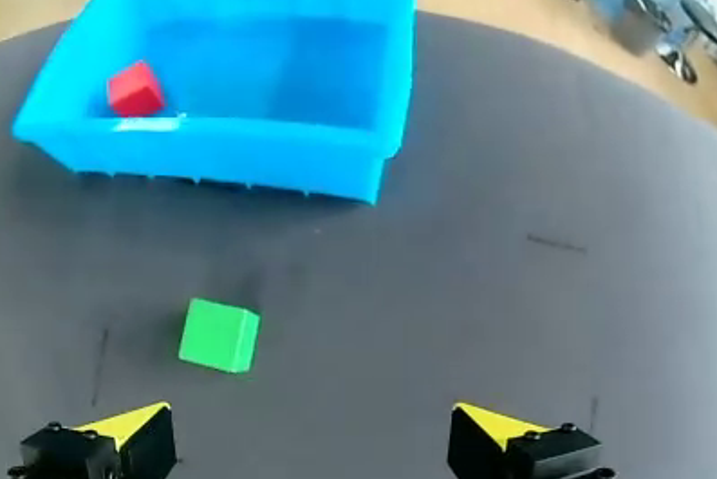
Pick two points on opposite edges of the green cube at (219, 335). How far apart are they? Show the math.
Real span ≈ 3.1 cm
Edges: (212, 367), (227, 304)
Span in pixels = √((227 − 212)² + (367 − 304)²) = 65 px
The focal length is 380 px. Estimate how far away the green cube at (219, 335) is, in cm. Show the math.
Depth = focal length × real span / span in pixels = 380 × 3.1 / 65 = 18.1 cm
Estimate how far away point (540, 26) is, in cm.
106.9
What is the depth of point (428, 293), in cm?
20.1
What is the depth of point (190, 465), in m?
0.189
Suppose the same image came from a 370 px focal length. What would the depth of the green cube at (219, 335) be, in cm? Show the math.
Depth = focal length × real span / span in pixels = 370 × 3.1 / 65 = 17.6 cm
